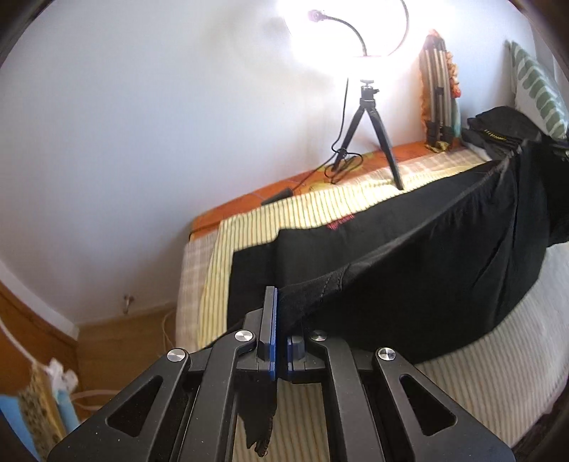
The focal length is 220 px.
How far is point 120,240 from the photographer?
0.515 meters

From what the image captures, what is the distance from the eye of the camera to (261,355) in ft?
0.232

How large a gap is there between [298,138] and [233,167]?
156 mm

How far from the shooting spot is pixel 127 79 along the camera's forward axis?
260 millimetres

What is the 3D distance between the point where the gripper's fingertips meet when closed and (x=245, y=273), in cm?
21.6

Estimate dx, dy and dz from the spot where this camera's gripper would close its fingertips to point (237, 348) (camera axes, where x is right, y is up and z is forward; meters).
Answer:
(-0.016, -0.006, -0.060)

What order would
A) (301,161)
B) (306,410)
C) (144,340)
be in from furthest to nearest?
(144,340), (301,161), (306,410)

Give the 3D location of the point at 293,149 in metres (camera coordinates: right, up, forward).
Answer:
(0.028, 0.189, 0.453)

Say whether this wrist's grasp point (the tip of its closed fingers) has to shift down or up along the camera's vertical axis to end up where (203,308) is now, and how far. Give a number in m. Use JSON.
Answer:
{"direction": "down", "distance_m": 0.079}

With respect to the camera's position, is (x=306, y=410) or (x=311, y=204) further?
(x=311, y=204)

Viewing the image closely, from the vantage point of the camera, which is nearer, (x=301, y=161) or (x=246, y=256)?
(x=246, y=256)

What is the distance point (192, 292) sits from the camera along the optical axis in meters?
0.353

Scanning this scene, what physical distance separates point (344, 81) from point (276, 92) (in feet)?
0.473

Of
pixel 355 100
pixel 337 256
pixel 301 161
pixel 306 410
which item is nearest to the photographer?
pixel 306 410

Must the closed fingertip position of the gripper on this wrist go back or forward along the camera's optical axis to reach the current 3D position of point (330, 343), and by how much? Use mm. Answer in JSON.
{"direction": "back", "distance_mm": 58}

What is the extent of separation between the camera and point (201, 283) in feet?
1.184

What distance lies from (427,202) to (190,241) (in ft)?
1.571

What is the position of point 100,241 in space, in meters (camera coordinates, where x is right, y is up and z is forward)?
(-0.545, -0.017, 0.497)

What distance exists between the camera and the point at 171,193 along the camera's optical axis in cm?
46.4

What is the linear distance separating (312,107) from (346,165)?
150 mm

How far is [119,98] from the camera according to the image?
27.9cm

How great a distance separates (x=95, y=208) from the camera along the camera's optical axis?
42.5 cm

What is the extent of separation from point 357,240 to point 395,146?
13.18 inches

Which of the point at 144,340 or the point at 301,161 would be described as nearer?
the point at 301,161

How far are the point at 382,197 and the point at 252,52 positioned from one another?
0.360 m

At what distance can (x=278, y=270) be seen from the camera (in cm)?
30.8

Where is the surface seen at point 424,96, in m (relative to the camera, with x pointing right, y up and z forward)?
(0.351, 0.342, 0.368)
